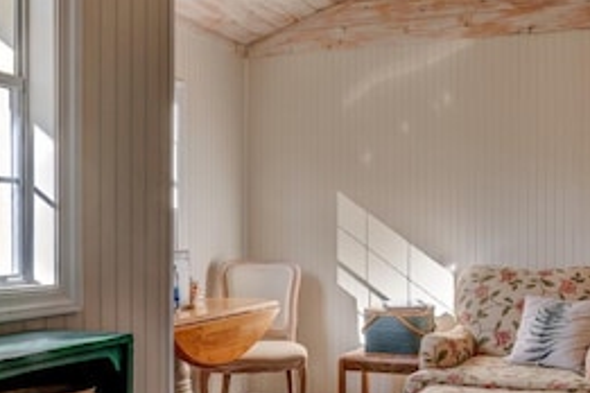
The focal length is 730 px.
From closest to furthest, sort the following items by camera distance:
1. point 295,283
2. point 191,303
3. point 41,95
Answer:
point 41,95 → point 191,303 → point 295,283

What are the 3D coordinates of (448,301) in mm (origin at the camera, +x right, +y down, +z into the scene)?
(921, 627, 4228)

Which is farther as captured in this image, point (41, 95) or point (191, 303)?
point (191, 303)

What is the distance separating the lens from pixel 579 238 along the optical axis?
3935 millimetres

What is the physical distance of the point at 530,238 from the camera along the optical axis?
4.06 m

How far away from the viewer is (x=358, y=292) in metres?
4.53

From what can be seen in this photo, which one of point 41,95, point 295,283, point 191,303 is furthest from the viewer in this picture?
point 295,283

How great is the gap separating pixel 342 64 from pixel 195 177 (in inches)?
46.0

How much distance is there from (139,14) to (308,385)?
120 inches

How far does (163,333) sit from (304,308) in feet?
8.38

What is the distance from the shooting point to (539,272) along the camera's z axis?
3824mm

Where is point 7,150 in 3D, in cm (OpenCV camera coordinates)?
(-69, -11, 189)

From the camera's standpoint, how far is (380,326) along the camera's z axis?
402 centimetres

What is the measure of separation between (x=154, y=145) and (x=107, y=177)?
0.73ft

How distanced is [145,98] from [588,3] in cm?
287

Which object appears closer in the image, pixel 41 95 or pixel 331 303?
pixel 41 95

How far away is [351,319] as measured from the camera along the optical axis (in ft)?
15.0

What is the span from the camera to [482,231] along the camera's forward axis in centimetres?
418

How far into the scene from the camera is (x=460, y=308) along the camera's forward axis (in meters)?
3.94

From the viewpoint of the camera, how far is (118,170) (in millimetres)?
2047

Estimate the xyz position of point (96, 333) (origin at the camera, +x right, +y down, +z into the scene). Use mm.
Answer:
(-462, 327, 1798)

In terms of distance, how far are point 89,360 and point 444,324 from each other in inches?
112

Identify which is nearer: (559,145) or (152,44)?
(152,44)
